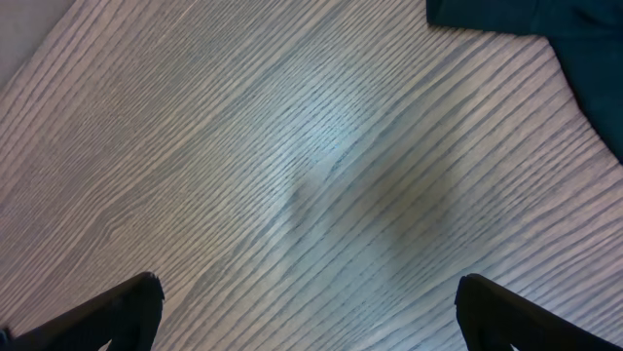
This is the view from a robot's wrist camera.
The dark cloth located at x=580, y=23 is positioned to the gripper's right.
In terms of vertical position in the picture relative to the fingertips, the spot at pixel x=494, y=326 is further down.
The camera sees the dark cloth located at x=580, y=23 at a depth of 20.8 centimeters.
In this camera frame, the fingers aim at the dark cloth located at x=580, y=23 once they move up.
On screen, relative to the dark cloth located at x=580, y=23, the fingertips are lower.
